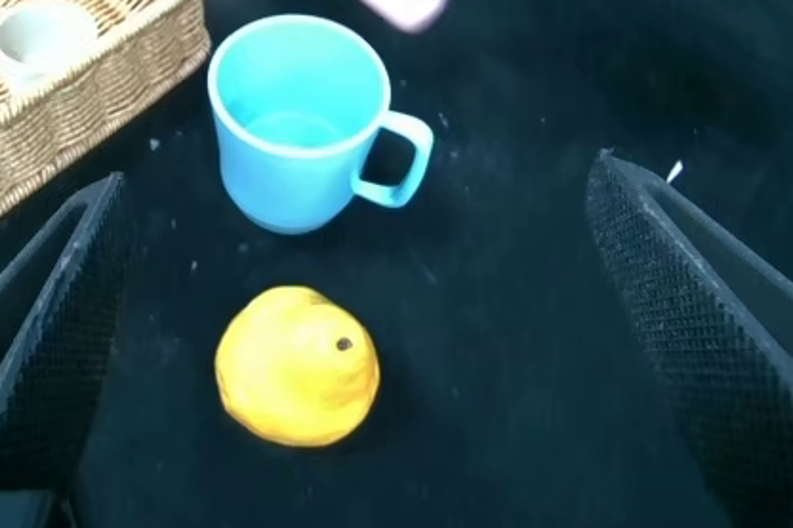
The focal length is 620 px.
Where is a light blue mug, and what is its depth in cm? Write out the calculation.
Pixel: (298, 81)
Edge pixels: (290, 16), (341, 209)
Apparent span = sqrt((341 - 290)**2 + (209 - 16)**2) = 200 px
Actual span ~ 9.7 cm
Depth = focal length * actual span / apparent span = 620 * 9.7 / 200 = 30.1 cm
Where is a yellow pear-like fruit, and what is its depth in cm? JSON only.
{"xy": [298, 372], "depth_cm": 24.1}
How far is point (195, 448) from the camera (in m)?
0.284
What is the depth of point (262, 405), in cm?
25.3
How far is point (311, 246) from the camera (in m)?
0.338
